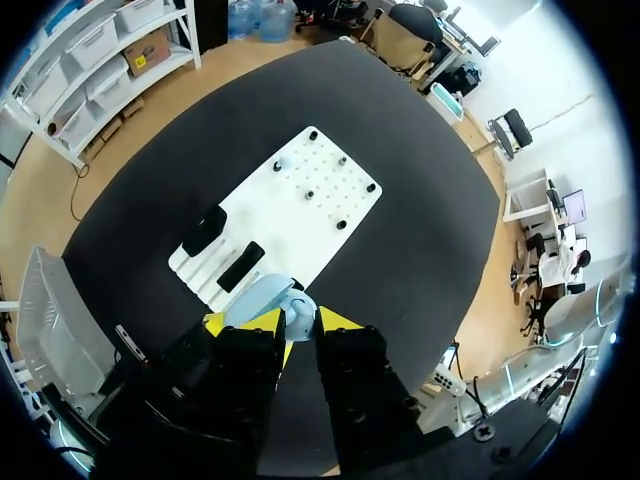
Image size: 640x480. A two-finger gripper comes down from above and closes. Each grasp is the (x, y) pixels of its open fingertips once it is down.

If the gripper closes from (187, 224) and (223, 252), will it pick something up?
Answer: Yes

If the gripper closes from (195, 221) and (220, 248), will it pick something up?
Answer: Yes

